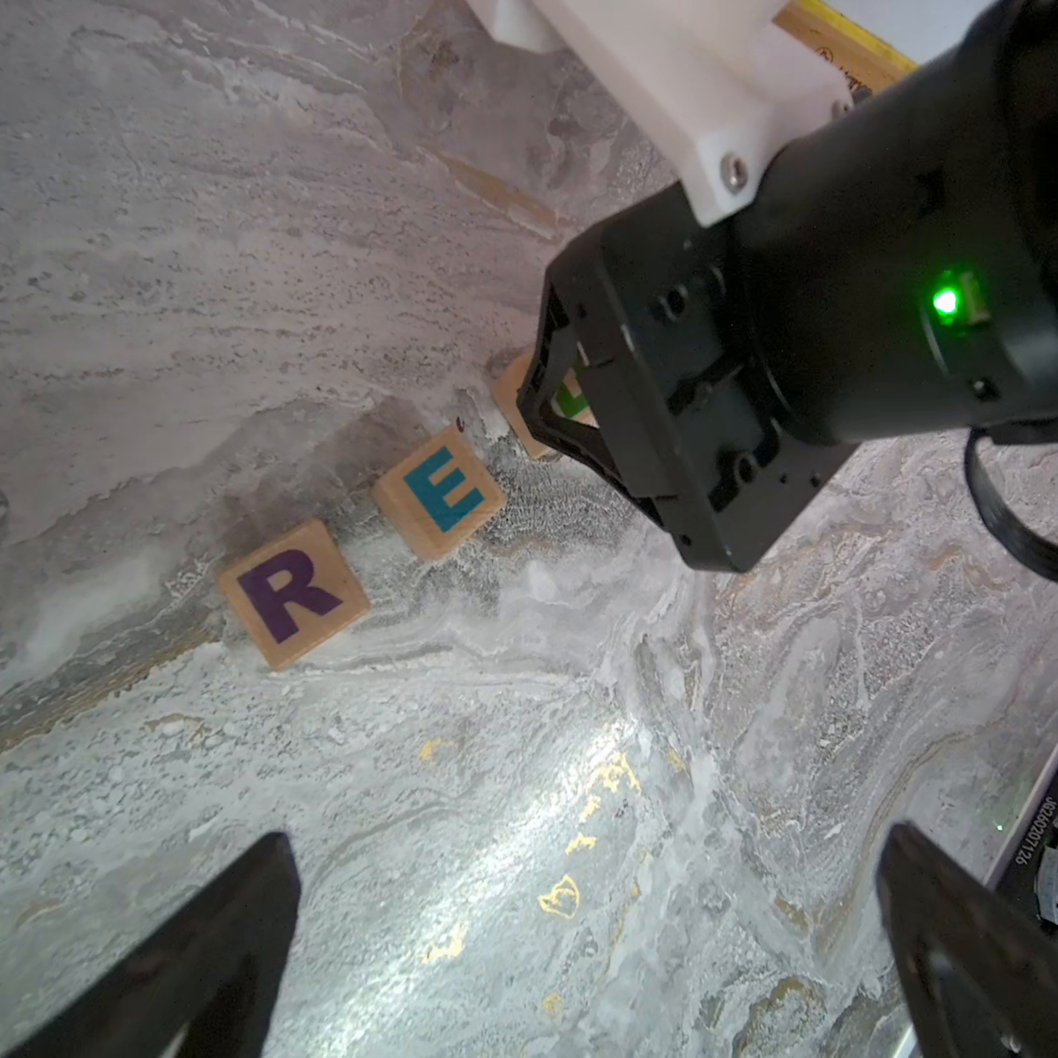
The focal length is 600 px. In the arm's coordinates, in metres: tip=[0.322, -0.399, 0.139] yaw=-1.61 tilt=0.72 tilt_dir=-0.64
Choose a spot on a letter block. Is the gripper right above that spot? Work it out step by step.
Letter block: at (294, 592)
Going straight down, the gripper lands at: (434, 713)
Error right in the picture ≈ -0.045 m
Error up in the picture ≈ 0.040 m
Picture right, in the arm's axes = (cos(yaw), sin(yaw)) = (cos(-1.61), sin(-1.61)) = (-0.039, -0.999)
Picture up, in the arm's axes = (-sin(yaw), cos(yaw)) = (0.999, -0.039)
Move = error right · picture right + error up · picture up = -0.045 · (-0.039, -0.999) + 0.040 · (0.999, -0.039) = (0.042, 0.043) m
Goal = tip + move = (0.322, -0.399) + (0.042, 0.043) = (0.364, -0.356) m
Distance to move = √(0.042² + 0.043²) = 0.060 m
Lined up (within 0.02 m)? 0.060 ≥ 0.02, so no
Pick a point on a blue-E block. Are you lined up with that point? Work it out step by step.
Blue-E block: at (448, 512)
Going straight down, the gripper lands at: (434, 713)
Error right in the picture ≈ -0.003 m
Error up in the picture ≈ 0.062 m
Picture right, in the arm's axes = (cos(yaw), sin(yaw)) = (cos(-1.61), sin(-1.61)) = (-0.039, -0.999)
Picture up, in the arm's axes = (-sin(yaw), cos(yaw)) = (0.999, -0.039)
Move = error right · picture right + error up · picture up = -0.003 · (-0.039, -0.999) + 0.062 · (0.999, -0.039) = (0.062, 0.001) m
Goal = tip + move = (0.322, -0.399) + (0.062, 0.001) = (0.384, -0.398) m
Distance to move = √(0.062² + 0.001²) = 0.062 m
Lined up (within 0.02 m)? 0.062 ≥ 0.02, so no
